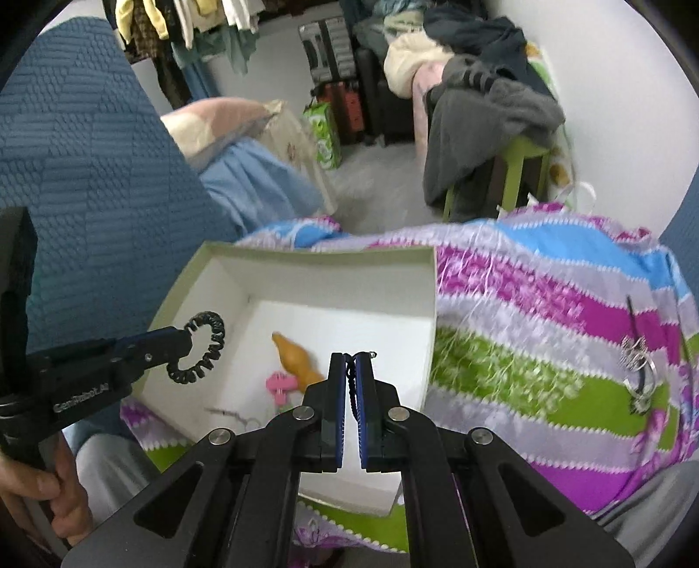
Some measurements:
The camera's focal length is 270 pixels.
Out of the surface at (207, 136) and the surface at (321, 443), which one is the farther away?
the surface at (207, 136)

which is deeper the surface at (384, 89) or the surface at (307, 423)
the surface at (384, 89)

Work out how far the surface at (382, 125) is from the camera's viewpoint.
1.30 meters

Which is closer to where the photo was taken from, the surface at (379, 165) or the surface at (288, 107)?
the surface at (288, 107)

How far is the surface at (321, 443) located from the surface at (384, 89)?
1.48 meters

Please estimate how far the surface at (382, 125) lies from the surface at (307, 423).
1.59 meters

